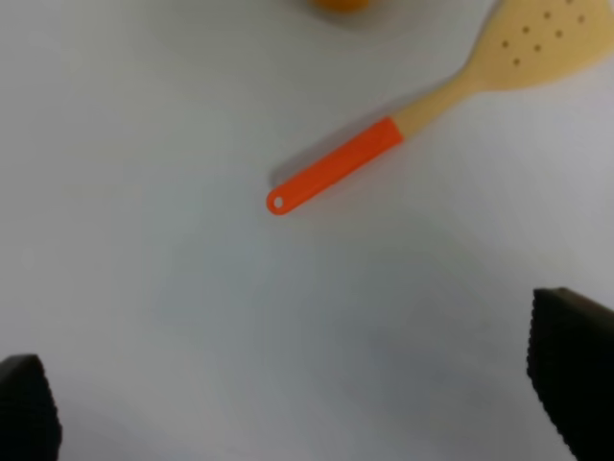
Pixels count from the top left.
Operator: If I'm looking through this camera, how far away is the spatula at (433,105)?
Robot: approximately 26.3 cm
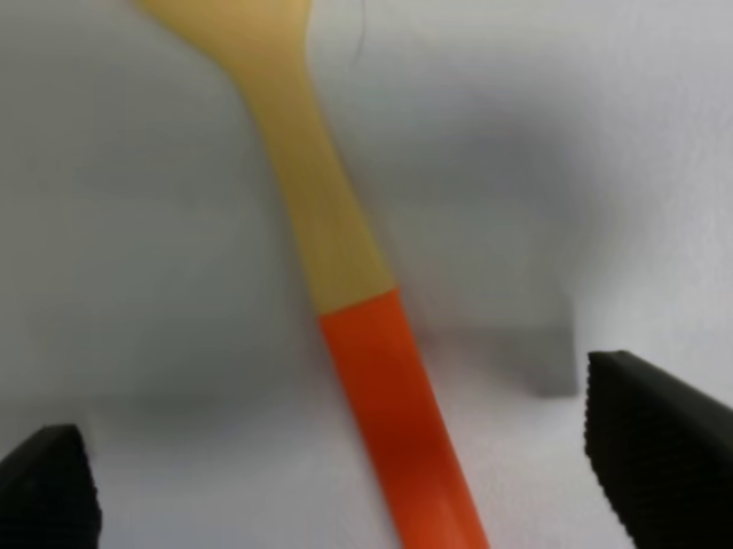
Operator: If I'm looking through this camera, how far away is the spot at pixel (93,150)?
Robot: approximately 12.2 cm
